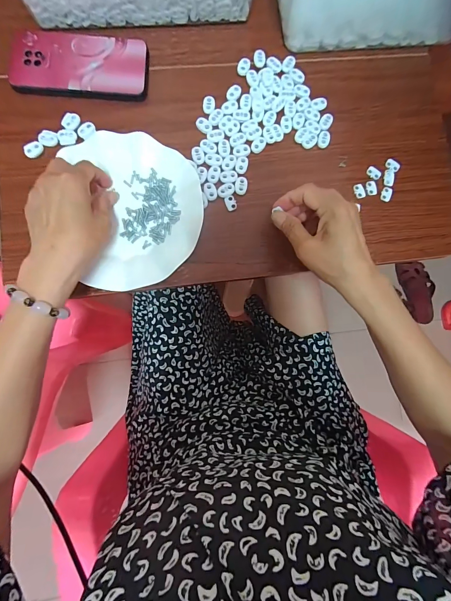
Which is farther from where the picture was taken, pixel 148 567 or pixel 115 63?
pixel 115 63

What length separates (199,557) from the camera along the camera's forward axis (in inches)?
7.25

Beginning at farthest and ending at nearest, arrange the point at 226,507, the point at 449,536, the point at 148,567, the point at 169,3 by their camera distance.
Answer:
1. the point at 169,3
2. the point at 449,536
3. the point at 226,507
4. the point at 148,567

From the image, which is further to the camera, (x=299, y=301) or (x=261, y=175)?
(x=299, y=301)

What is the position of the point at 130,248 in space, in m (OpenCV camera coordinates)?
(-0.116, -0.064, 0.361)

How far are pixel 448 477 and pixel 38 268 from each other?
42.3 cm

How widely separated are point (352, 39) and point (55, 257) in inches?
18.34

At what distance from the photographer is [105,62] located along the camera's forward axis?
14.81 inches

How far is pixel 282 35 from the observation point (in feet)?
1.327

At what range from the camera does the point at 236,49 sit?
0.402 m

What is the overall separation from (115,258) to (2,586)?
0.290 m

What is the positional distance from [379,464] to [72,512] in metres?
0.427

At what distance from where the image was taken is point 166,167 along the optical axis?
0.364 meters

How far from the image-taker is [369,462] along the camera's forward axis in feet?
1.460

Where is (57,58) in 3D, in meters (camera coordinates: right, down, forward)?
(-0.211, -0.304, 0.373)

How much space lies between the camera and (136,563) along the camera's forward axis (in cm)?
19.1

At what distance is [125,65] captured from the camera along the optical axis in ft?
1.238

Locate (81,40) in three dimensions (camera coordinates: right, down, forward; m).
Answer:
(-0.182, -0.328, 0.375)

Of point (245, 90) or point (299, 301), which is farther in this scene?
point (299, 301)

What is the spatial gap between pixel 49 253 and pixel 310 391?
38.1 cm

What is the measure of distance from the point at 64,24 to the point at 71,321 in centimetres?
44.1

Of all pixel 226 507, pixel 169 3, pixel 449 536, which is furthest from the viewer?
pixel 169 3

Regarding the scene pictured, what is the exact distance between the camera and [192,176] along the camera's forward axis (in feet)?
1.165
